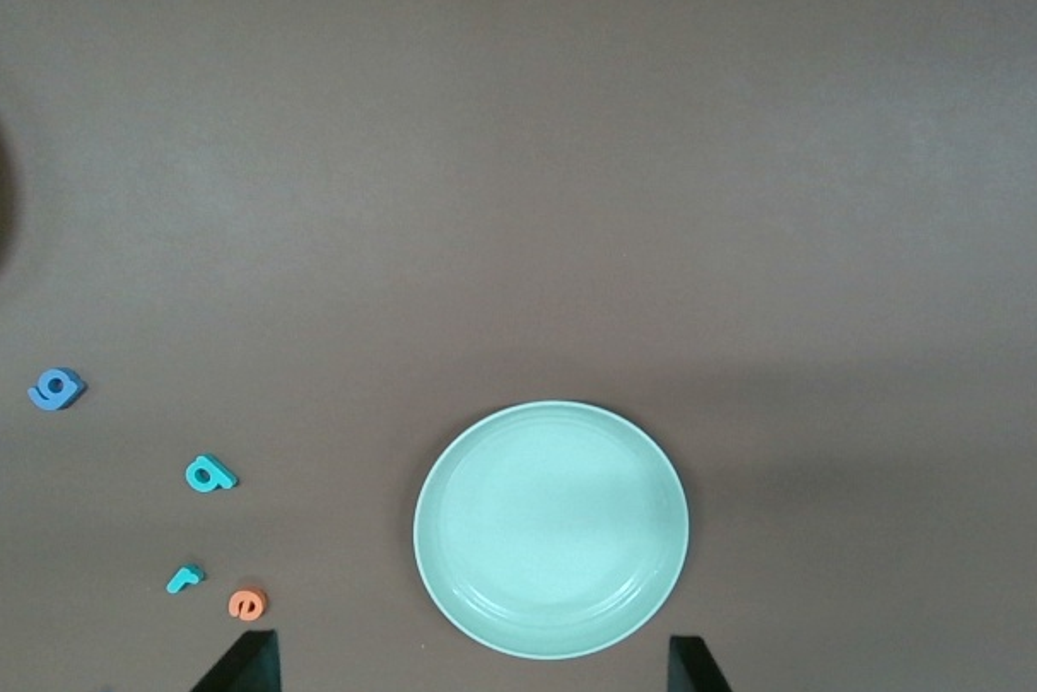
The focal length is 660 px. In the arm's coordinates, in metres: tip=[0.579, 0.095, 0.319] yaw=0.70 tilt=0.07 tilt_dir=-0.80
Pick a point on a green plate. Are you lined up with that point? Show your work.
Green plate: pixel (550, 527)
Spot straight below the gripper: (501, 416)
Offset right in the image ≈ 0.035 m
Offset up in the image ≈ -0.089 m
Image right, in the arm's axes = (cos(yaw), sin(yaw)) = (cos(0.70), sin(0.70)) = (0.765, 0.644)
Image up, in the arm's axes = (-sin(yaw), cos(yaw)) = (-0.644, 0.765)
Move = offset right * image right + offset up * image up = 0.035 * (0.765, 0.644) + (-0.089) * (-0.644, 0.765) = (0.084, -0.046) m
Goal = tip + move = (0.579, 0.095) + (0.084, -0.046) = (0.663, 0.049) m
Distance to move = sqrt(0.084^2 + (-0.046)^2) = 0.096 m
Lined up (within 0.02 m)? 0.096 >= 0.02, so no
